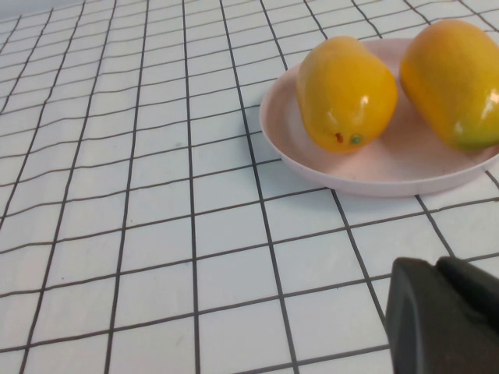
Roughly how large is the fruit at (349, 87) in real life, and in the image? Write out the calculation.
Physical span ≈ 6.8 cm
Endpoints: (307, 131), (378, 59)
Span in pixels = √((378 − 307)² + (131 − 59)²) = 101 px
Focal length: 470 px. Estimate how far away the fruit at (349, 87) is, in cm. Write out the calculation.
Distance from the camera = focal length × physical span ÷ span in pixels = 470 × 6.8 ÷ 101 = 31.6 cm
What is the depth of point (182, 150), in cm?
39.9
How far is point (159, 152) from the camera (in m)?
0.406
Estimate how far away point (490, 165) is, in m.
0.291
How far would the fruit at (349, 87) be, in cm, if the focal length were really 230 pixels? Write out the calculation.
Distance from the camera = focal length × physical span ÷ span in pixels = 230 × 6.8 ÷ 101 = 15.5 cm
